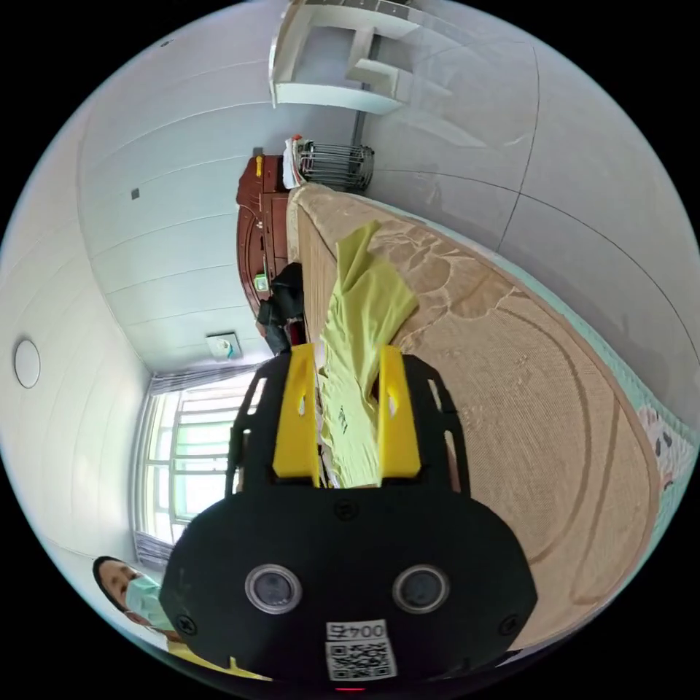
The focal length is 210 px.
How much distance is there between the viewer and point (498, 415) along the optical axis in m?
0.12

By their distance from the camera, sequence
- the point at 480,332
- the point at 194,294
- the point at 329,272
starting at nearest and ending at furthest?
the point at 480,332 → the point at 329,272 → the point at 194,294

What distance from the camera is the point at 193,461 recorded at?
2.09 m

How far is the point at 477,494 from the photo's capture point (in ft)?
0.34

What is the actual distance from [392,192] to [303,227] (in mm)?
603

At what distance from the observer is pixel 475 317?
0.525ft

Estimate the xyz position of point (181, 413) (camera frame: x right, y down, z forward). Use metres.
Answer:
(-2.657, 0.880, 2.475)

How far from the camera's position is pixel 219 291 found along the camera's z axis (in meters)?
2.07

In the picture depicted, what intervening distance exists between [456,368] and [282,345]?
69.37 inches

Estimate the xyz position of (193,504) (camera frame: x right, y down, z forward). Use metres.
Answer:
(-2.057, 1.920, 1.741)

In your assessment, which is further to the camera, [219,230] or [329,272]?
[219,230]

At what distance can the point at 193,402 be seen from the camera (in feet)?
8.60

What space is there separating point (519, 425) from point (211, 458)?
318.5cm

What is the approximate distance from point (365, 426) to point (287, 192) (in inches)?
72.38

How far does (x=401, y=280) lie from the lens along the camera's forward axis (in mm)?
232

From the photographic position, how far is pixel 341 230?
1.378 feet

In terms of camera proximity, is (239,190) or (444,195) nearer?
(444,195)

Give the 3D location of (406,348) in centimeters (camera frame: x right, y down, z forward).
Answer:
(5.4, -0.8, 19.9)

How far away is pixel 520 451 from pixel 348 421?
41.5cm

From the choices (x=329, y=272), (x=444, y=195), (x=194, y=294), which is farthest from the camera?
(x=194, y=294)

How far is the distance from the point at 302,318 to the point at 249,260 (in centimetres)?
87.8

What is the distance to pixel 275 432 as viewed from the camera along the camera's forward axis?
0.230ft

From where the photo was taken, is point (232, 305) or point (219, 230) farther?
point (232, 305)
